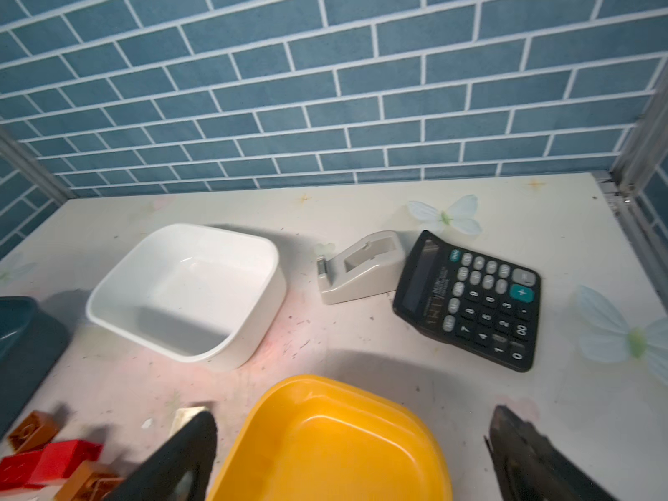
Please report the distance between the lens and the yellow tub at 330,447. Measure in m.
0.261m.
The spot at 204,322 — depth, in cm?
Approximately 39.7cm.
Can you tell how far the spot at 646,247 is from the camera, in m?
Approximately 0.343m.
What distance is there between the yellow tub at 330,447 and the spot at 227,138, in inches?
Somewhere around 20.2in.
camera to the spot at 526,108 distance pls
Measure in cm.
The camera is 40.6cm from the spot at 526,108.
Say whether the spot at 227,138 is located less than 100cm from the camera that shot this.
Yes
